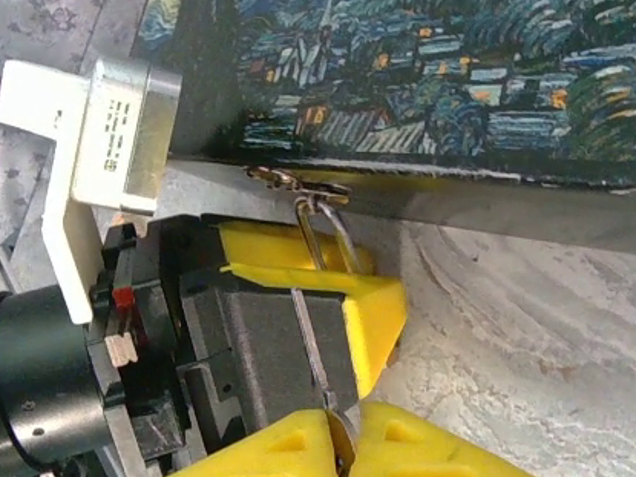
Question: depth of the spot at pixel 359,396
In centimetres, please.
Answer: 18.4 centimetres, roughly.

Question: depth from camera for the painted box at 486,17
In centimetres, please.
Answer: Estimated at 12.3 centimetres.

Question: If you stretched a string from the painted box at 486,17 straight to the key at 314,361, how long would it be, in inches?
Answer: Roughly 4.1 inches in a straight line.

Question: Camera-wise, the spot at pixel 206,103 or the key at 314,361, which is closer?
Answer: Should be the key at 314,361.

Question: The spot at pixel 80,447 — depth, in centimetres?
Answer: Around 18.9 centimetres.

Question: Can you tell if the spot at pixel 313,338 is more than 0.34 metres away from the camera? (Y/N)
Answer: N.

